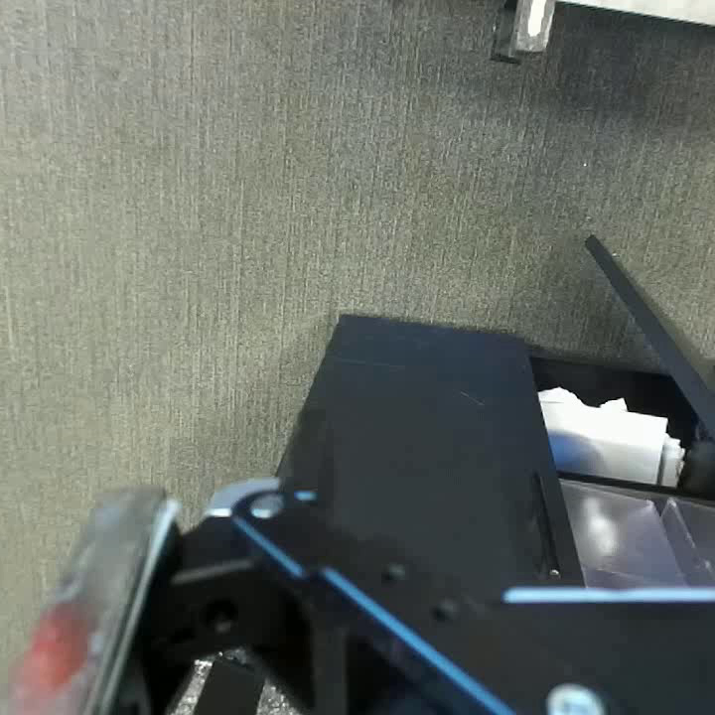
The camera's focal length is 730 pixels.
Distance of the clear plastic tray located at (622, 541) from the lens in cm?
approx. 82.1 centimeters
